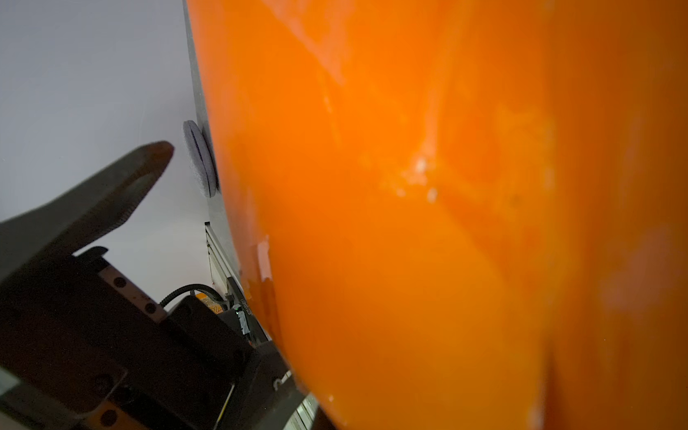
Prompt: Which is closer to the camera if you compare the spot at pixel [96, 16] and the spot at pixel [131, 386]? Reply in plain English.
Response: The spot at pixel [131, 386].

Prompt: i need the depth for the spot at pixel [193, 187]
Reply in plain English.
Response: I'd estimate 63.3 cm.

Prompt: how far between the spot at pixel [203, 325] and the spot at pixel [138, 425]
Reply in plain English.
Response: Around 4.5 cm, point to point.

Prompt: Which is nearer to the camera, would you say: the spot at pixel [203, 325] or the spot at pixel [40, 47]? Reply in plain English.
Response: That's the spot at pixel [203, 325].

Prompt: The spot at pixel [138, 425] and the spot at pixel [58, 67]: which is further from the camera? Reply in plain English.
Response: I'd go with the spot at pixel [58, 67].

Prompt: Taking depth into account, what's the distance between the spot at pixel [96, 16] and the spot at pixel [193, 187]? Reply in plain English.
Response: About 31.2 cm apart.

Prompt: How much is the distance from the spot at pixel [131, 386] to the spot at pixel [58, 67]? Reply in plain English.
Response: That's roughly 58.7 cm.

